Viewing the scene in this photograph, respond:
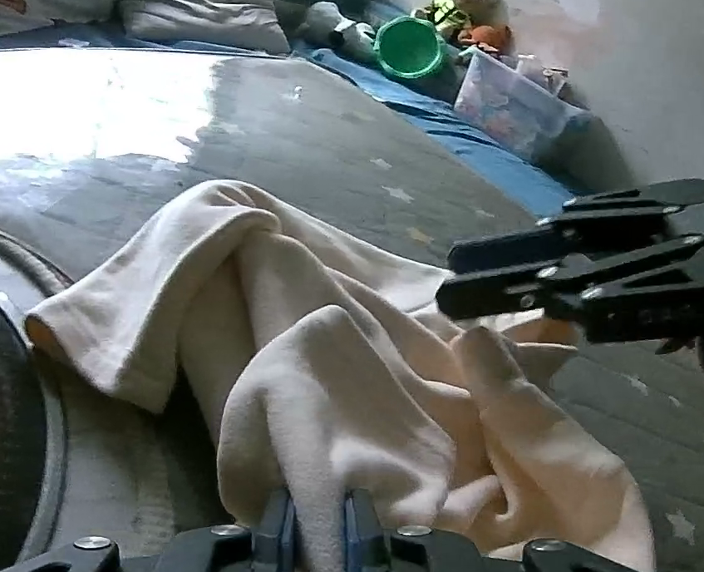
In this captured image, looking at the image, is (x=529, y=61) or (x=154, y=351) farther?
(x=529, y=61)

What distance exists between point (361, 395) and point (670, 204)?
184 mm

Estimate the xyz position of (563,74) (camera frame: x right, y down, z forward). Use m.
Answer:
(0.688, -0.701, 1.850)

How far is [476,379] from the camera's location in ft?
0.754

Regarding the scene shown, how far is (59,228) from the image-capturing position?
0.286 metres

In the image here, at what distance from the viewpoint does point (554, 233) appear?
0.282 meters

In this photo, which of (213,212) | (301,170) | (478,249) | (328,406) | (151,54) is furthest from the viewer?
(151,54)

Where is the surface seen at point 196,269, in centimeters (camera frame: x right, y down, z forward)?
(-5.5, -0.6, 21.6)

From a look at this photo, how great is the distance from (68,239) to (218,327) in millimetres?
118

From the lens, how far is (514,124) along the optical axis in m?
1.932

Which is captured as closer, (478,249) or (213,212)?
(213,212)

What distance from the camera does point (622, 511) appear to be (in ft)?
0.658

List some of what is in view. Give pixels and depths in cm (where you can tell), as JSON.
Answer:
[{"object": "cream garment", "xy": [358, 368], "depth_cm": 19.1}, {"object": "green bucket", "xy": [408, 48], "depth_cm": 213.1}, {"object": "clear plastic box", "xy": [516, 106]}, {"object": "grey star-patterned table cover", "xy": [1, 160], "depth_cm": 31.3}]

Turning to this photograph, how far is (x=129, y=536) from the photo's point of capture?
17.8 cm

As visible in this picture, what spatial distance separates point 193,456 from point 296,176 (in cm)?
26.9

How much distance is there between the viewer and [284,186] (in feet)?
1.379

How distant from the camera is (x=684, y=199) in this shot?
0.865 feet

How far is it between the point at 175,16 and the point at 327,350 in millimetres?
1758
